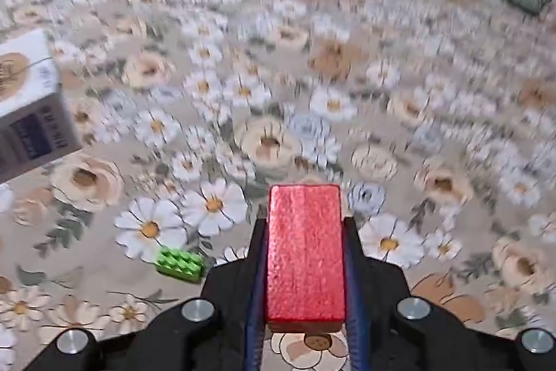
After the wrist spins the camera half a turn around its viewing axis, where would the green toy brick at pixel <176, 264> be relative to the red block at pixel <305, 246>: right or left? right
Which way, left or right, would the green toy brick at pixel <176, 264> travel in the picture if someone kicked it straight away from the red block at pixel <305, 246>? left
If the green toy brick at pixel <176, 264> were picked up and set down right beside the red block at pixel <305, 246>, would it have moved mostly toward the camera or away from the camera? toward the camera
